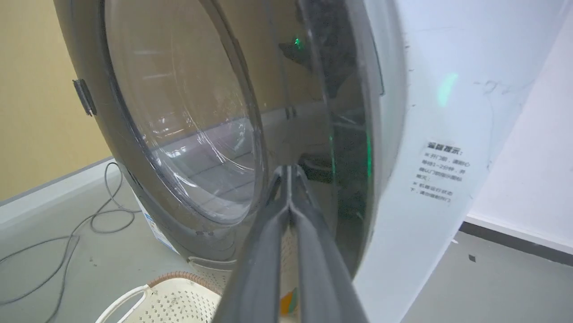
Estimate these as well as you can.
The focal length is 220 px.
(1) What's the distance from my viewpoint to point <466, 295>? (in millimeters)
Solution: 547 millimeters
(2) Which of point <470, 306> and point <489, 194> is the camera farther from?
Solution: point <489, 194>
(3) whats closer to the camera point <473, 284> or point <50, 165>
Solution: point <473, 284>
(4) What distance is there between point <489, 194> and point <470, 306>? (in millimeters)
Solution: 309 millimeters
